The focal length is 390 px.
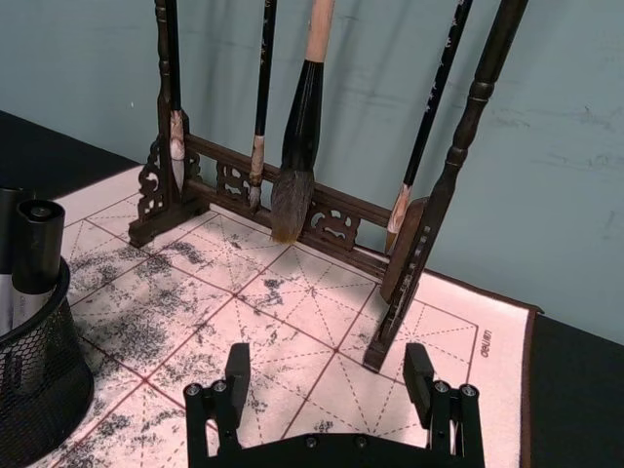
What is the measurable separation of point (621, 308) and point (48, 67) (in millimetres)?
742

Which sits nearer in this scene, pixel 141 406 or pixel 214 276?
pixel 141 406

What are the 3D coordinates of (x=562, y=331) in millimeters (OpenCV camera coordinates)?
(237, 92, 357)

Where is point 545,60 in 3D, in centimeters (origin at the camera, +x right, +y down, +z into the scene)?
(18.5, -13.6, 29.9)

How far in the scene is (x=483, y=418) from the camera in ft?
0.90

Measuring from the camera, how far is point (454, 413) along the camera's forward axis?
132 millimetres

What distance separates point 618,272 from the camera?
34.2 cm

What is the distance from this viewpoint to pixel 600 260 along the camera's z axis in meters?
0.34

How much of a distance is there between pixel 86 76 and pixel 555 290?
61.6 centimetres

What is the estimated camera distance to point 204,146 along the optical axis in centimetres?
34.3

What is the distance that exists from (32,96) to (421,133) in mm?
603

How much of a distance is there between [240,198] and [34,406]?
0.695 feet

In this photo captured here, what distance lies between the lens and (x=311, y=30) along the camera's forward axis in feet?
0.77

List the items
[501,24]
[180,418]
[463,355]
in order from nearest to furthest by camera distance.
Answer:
1. [501,24]
2. [180,418]
3. [463,355]

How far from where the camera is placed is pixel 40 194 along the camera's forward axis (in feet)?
1.40

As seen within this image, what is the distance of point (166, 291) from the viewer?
33.4 cm

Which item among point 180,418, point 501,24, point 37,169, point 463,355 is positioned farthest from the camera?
point 37,169

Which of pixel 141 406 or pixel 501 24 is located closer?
pixel 501 24

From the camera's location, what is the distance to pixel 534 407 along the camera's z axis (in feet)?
0.94

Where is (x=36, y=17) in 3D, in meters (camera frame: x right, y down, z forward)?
(-0.358, -0.285, 0.500)

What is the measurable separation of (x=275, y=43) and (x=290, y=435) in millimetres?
348

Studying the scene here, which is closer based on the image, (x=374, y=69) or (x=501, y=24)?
(x=501, y=24)

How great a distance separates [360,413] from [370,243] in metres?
0.20
